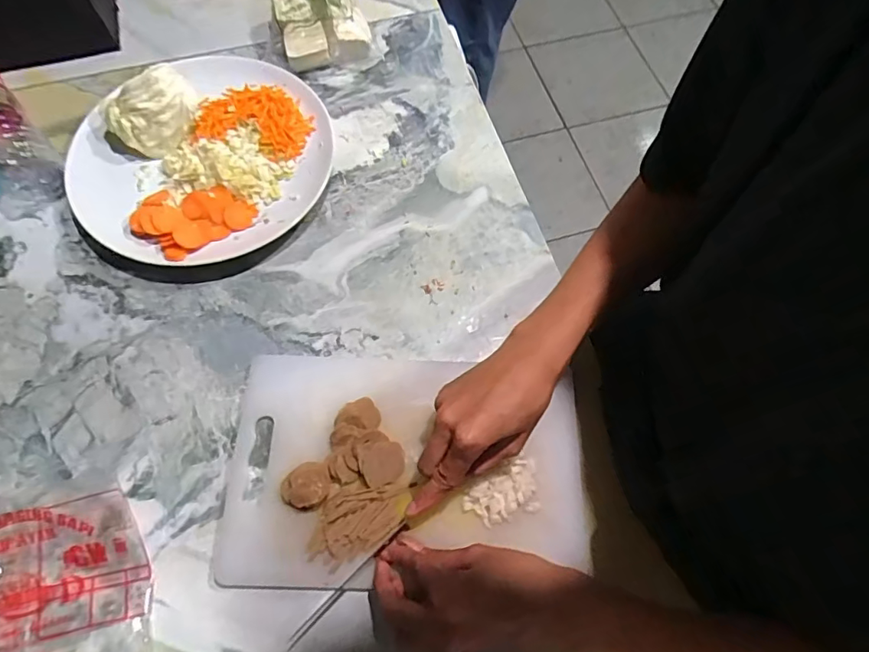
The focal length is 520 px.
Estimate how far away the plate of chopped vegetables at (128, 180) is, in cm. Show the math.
Edge pixels: (64, 166), (333, 166)
Actual size ≈ 27.6 cm
Size in pixels = 333 - 64 = 269 px
Distance = focal length * actual size / size in pixels = 520 * 27.6 / 269 = 53.4 cm
